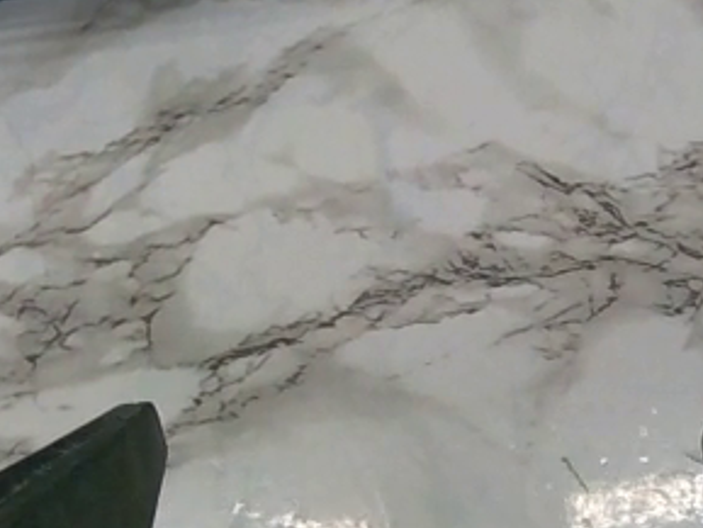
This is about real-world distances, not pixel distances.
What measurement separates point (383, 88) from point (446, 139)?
0.032 metres

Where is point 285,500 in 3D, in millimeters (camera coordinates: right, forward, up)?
(-20, 304, -75)

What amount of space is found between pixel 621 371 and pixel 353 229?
102mm

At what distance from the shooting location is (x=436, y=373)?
308 millimetres

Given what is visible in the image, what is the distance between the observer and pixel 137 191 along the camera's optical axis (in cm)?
35.4

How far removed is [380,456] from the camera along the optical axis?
30.2cm

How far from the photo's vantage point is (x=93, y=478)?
0.128 metres

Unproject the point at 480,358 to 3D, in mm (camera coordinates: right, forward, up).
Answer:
(42, 306, -31)

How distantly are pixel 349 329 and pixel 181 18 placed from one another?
14.3cm

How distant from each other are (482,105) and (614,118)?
0.152 ft

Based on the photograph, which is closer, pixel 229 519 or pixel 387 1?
pixel 229 519

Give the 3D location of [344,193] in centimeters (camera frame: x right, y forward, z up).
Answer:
(-0.2, 33.7, 2.4)

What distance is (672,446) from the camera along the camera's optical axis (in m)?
0.284

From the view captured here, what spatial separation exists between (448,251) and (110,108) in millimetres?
140

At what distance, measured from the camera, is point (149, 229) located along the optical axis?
347 mm

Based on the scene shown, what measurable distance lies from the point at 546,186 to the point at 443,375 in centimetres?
7.4

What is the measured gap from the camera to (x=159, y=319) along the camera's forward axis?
0.334 metres

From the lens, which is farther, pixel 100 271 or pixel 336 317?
pixel 100 271

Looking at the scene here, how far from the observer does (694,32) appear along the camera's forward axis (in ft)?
1.089

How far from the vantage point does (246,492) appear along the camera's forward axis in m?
0.307

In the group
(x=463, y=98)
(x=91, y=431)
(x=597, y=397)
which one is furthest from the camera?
(x=463, y=98)

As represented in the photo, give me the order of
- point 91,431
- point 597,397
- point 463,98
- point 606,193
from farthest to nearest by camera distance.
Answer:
1. point 463,98
2. point 606,193
3. point 597,397
4. point 91,431

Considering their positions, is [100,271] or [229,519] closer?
[229,519]
